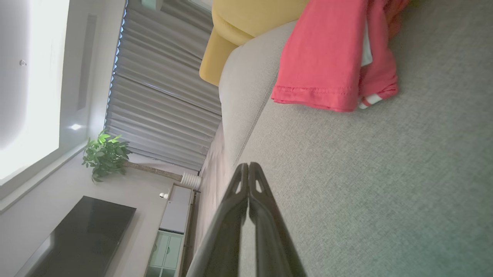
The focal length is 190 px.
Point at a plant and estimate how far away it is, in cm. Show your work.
Pixel: (105, 157)
Opposite edges: (99, 181), (110, 139)
Span in pixels = sqrt((110 - 99)^2 + (181 - 139)^2) = 43 px
Real span ≈ 71.9 cm
Depth = focal length * real span / span in pixels = 190 * 71.9 / 43 = 317.7 cm
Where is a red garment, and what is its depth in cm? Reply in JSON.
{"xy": [324, 80], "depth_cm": 17.6}
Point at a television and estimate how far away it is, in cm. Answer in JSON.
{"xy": [74, 253], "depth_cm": 195.9}
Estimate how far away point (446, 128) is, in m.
0.11
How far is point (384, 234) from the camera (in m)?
0.12
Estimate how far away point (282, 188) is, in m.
0.23
